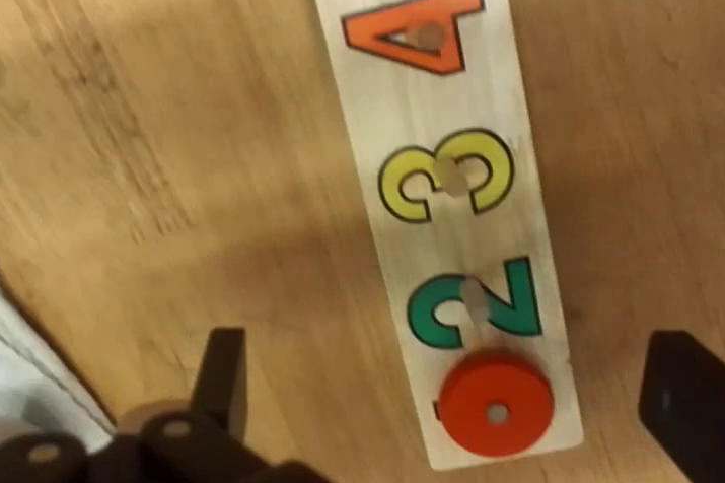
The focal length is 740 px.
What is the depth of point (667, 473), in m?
0.27
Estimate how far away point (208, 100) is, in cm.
23.9
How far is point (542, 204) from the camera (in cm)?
24.1
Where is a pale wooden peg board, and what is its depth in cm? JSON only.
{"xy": [355, 112], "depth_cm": 23.6}
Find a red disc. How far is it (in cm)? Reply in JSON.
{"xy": [497, 426], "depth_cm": 24.9}
